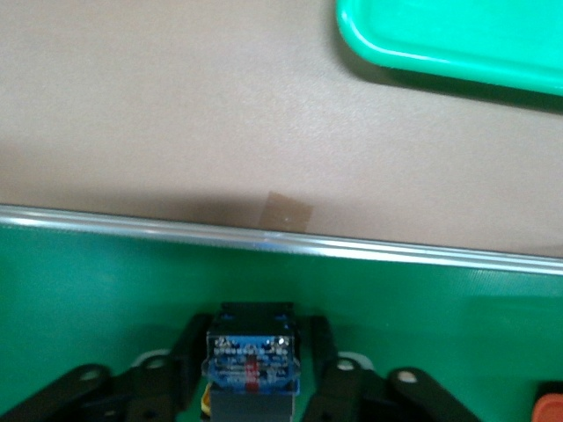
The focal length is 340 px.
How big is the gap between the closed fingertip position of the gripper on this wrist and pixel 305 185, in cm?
9.3

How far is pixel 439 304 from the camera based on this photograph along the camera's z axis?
0.481 feet

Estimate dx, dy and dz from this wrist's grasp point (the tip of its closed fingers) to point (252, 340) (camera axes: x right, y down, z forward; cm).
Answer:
(-0.1, -1.3, -4.0)

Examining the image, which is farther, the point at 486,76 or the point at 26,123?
the point at 26,123

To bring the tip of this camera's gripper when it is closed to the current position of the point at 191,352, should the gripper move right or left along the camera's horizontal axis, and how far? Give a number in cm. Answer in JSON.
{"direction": "left", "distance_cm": 2.5}

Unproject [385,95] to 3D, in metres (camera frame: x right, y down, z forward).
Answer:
(0.061, -0.070, 0.203)

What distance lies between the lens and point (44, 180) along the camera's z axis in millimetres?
212

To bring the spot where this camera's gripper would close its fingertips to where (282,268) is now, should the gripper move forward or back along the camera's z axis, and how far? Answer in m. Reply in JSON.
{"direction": "back", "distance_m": 0.020}

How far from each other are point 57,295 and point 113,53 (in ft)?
0.47

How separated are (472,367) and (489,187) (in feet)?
0.37

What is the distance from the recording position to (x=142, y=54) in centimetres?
20.1

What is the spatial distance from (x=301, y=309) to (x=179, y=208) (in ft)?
0.36

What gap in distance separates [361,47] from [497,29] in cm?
8.8

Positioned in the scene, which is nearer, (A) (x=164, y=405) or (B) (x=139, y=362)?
(A) (x=164, y=405)

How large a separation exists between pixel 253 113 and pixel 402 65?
0.285 ft

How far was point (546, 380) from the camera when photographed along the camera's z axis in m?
0.15

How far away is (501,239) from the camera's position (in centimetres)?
21.5

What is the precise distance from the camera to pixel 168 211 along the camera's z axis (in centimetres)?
21.5

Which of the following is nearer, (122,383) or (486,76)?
(122,383)

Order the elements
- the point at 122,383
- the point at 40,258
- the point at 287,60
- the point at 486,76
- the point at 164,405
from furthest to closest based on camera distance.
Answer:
the point at 287,60 > the point at 486,76 > the point at 40,258 > the point at 122,383 > the point at 164,405

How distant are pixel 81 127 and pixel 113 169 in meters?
0.03

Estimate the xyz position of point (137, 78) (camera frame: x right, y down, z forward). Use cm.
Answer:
(-8.8, -8.0, 20.3)

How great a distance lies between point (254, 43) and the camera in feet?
0.65

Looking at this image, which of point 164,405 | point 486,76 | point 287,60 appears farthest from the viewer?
point 287,60

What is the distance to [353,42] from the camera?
0.577 feet

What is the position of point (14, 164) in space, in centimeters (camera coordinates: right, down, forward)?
(-16.9, -3.0, 21.1)

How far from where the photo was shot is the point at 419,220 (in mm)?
214
